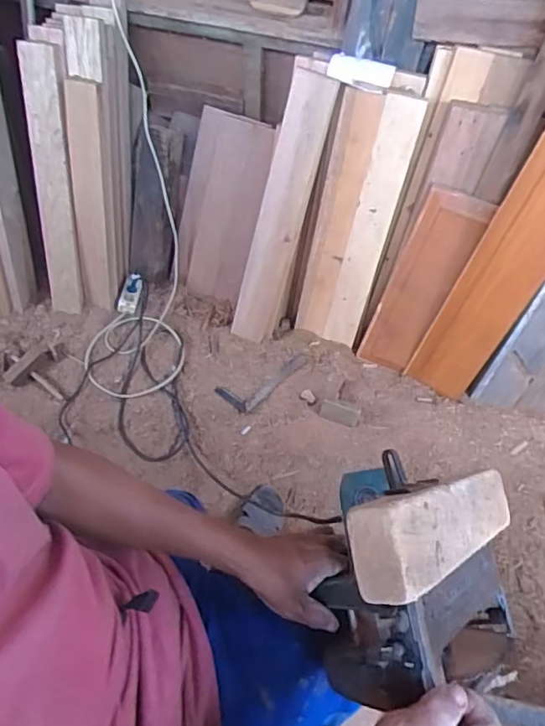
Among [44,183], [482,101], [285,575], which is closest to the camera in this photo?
[285,575]

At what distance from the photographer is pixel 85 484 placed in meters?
0.51

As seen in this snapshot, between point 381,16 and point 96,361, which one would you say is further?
point 96,361

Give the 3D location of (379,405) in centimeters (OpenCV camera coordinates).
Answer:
(33.6, 13.3, 166.1)

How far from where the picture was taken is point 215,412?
5.026ft

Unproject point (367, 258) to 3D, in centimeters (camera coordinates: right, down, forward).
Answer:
(26.5, -29.1, 147.4)

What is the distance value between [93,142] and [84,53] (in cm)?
20.1

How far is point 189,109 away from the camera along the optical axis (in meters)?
1.55

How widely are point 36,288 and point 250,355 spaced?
69.7cm

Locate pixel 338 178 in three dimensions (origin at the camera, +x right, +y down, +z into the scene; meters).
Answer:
(0.172, -0.482, 1.379)

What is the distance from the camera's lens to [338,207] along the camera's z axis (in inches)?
55.73

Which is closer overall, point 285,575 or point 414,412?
point 285,575

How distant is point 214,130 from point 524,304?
96.5 centimetres

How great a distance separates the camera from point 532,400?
1.62m

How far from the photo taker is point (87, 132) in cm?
133.2

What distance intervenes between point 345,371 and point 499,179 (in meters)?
0.69

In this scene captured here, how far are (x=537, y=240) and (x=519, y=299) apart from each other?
0.16 m

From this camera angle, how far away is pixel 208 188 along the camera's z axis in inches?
61.06

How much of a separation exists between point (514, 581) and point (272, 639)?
3.542 ft

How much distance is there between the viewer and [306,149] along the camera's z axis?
130.3cm

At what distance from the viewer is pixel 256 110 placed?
150.6 centimetres

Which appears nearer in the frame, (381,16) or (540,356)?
(381,16)

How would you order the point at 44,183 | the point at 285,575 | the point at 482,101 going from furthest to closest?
the point at 44,183, the point at 482,101, the point at 285,575
